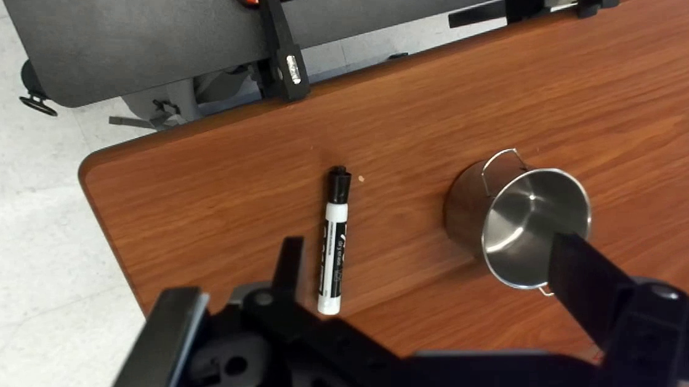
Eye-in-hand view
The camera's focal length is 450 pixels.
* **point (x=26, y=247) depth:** 1038 mm
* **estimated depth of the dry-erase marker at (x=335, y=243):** 364 mm
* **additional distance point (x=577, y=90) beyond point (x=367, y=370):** 316 mm
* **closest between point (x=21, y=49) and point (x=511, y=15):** point (x=511, y=15)
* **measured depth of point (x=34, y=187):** 1013 mm
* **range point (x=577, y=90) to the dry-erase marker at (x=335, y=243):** 254 mm
